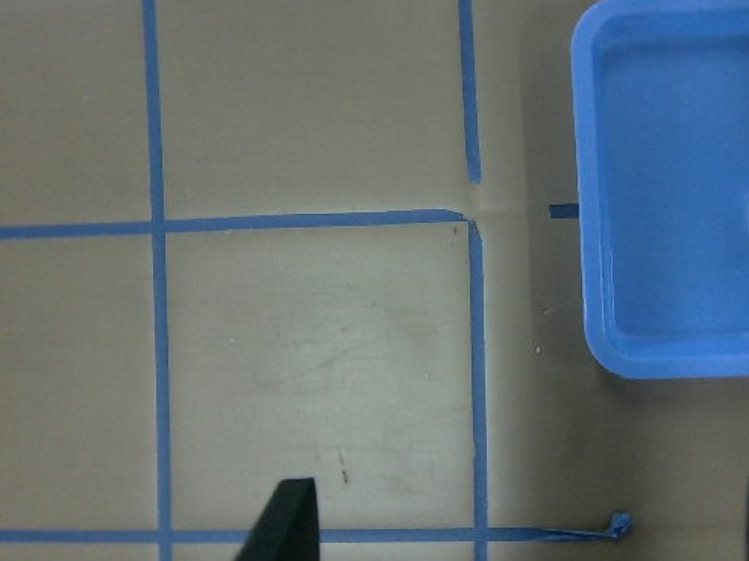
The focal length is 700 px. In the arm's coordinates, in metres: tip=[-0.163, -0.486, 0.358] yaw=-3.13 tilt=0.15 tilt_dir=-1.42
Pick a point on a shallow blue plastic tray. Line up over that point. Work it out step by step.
Shallow blue plastic tray: pixel (714, 96)
Going straight down, the gripper lands at: (514, 327)
Gap right in the picture ≈ 0.152 m
Gap up in the picture ≈ 0.168 m
Picture right, in the arm's axes = (cos(yaw), sin(yaw)) = (cos(-3.13), sin(-3.13)) = (-1.000, -0.012)
Picture up, in the arm's axes = (-sin(yaw), cos(yaw)) = (0.012, -1.000)
Move = gap right · picture right + gap up · picture up = 0.152 · (-1.000, -0.012) + 0.168 · (0.012, -1.000) = (-0.150, -0.170) m
Target = tip + move = (-0.163, -0.486) + (-0.150, -0.170) = (-0.313, -0.656) m
Length of the move = √((-0.150)² + (-0.170)²) = 0.227 m
Lined up before moving (within 0.02 m)? 0.227 ≥ 0.02, so no
